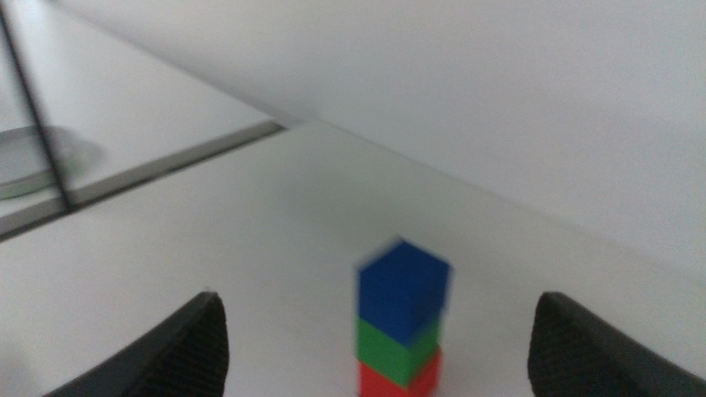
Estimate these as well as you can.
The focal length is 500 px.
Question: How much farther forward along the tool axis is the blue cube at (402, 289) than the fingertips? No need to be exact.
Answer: Roughly 19 centimeters ahead of the tips.

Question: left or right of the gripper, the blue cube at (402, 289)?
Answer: The blue cube at (402, 289)? right.

